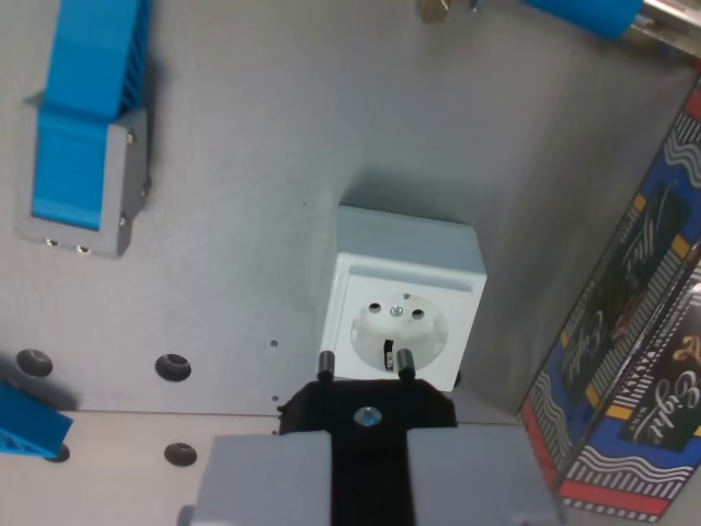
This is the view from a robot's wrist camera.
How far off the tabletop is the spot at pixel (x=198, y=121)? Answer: 0.0 cm.
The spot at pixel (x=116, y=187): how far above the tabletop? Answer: 4.0 cm.
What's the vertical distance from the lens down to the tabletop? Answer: 27.5 cm.
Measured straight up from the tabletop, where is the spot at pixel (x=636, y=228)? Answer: 1.8 cm.
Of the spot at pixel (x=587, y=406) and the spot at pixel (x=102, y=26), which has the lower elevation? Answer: The spot at pixel (x=102, y=26).
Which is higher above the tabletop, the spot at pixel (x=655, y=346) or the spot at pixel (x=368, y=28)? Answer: The spot at pixel (x=655, y=346).
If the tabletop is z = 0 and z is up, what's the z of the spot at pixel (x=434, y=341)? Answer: 4.1 cm.
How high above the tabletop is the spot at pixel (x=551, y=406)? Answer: 2.9 cm.
